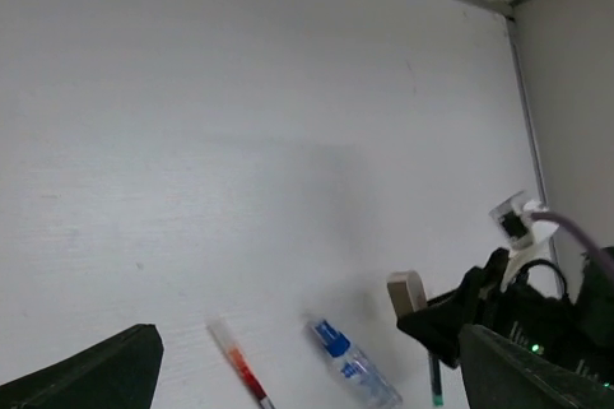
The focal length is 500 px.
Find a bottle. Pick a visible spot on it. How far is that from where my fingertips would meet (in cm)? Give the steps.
Where the fingertips would meet: at (308, 334), depth ≈ 14.9 cm
Bottle: at (354, 367), depth ≈ 51.3 cm
Ahead = object depth - fingertip depth = 51.3 - 14.9 = 36.4 cm
Right of the fingertips ≈ 3.3 cm
Down from the fingertips ≈ 7.4 cm
Total distance = √(ahead² + right² + down²) = √(36.4² + 3.3² + 7.4²) = 37.3 cm
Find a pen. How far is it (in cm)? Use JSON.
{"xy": [218, 329], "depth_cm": 43.6}
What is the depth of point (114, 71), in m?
0.408
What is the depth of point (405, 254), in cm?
59.1
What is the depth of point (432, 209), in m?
0.630
